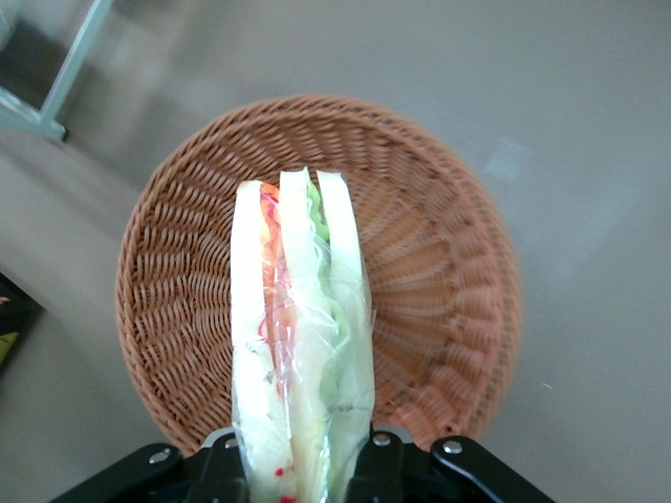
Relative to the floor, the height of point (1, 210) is 0 millimetres.
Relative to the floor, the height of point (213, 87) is 0 millimetres.
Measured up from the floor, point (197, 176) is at 43 millimetres.
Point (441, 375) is 23 millimetres above the floor.
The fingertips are 175 millimetres off the floor.
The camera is 332 millimetres above the floor.
